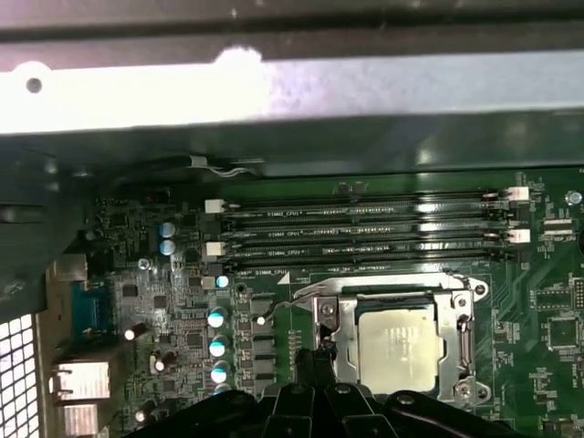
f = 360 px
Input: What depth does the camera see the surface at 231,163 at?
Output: 16.5 cm
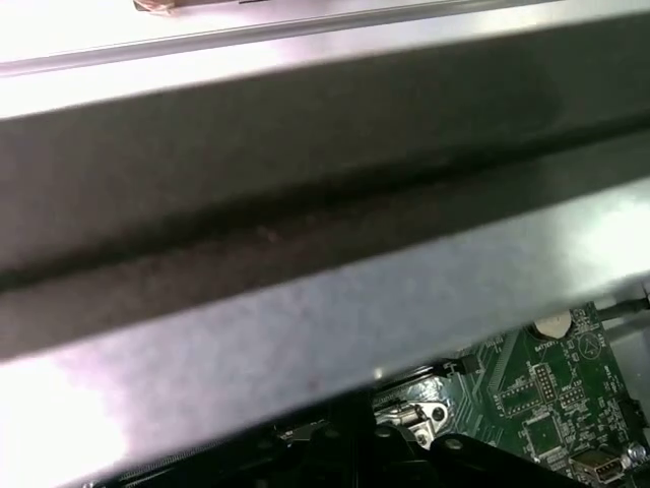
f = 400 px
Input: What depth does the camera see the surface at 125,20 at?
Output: 20.3 cm
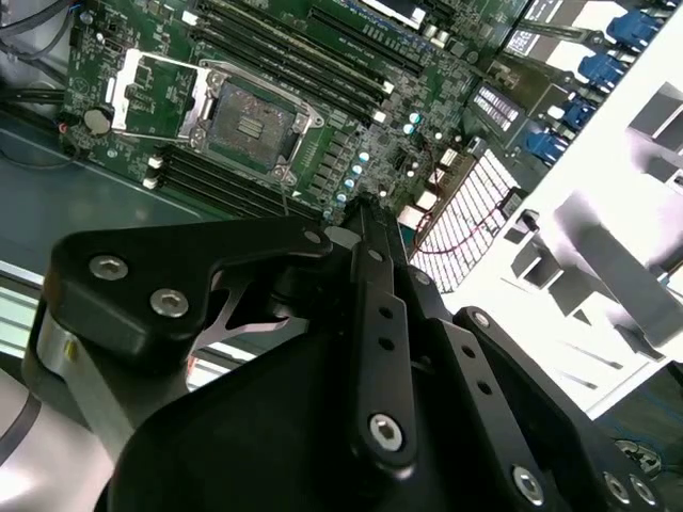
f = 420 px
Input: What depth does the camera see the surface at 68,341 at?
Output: 7.4 cm
